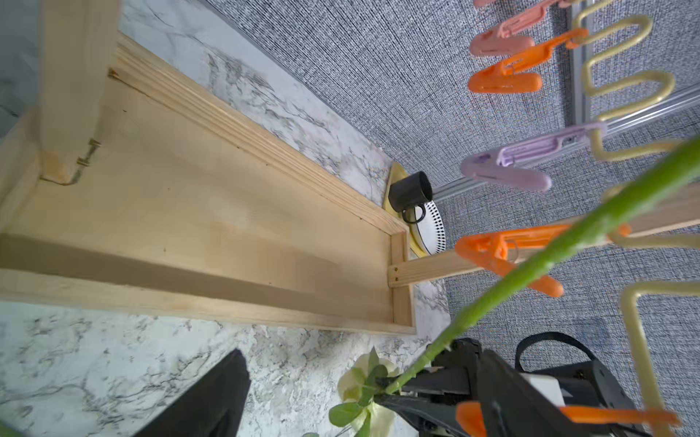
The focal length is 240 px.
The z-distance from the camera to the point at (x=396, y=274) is 55 cm.
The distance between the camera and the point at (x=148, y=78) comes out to 27 cm.
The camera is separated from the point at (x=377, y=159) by 68 cm.
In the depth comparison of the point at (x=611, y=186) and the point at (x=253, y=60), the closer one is the point at (x=253, y=60).
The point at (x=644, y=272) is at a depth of 59 cm.
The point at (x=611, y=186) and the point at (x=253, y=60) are 92 cm apart.
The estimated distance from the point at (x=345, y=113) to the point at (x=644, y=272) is 82 cm.
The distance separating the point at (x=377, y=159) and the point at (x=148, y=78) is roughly 50 cm.
